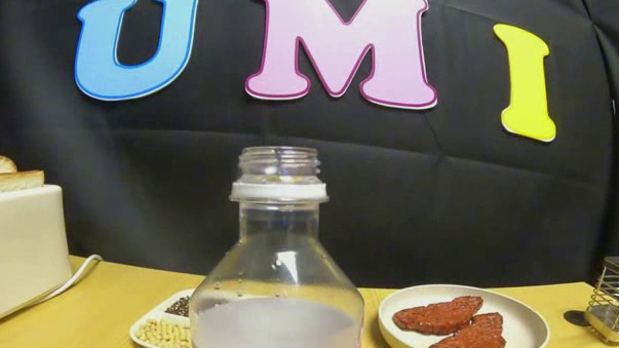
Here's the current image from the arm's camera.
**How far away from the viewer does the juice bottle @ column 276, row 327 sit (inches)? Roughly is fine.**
3 in

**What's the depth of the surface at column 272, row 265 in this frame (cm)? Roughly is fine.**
10 cm

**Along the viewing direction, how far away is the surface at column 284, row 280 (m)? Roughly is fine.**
0.09 m

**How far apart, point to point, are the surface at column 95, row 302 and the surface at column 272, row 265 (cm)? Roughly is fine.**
37 cm

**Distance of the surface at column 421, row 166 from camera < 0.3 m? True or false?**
False

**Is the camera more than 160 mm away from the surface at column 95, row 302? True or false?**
True

